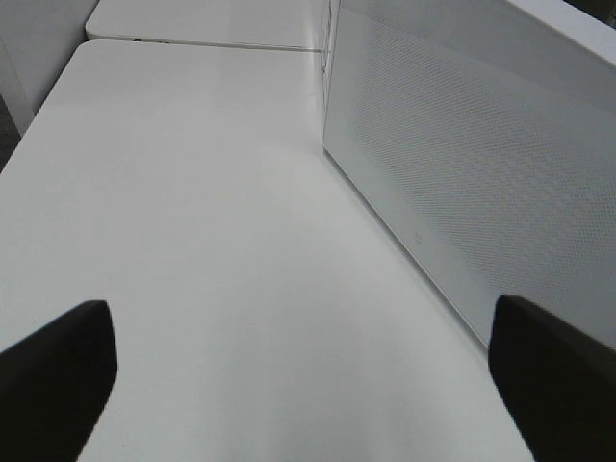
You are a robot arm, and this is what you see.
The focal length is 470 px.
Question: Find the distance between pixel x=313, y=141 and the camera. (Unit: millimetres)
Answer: 549 millimetres.

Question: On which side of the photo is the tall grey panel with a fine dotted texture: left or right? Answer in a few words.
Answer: On the right side

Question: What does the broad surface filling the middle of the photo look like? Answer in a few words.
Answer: A smooth, plain white surface

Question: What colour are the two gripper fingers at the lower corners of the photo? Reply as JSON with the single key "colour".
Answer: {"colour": "black"}

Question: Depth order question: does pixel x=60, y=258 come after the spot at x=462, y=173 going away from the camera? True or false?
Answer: True.

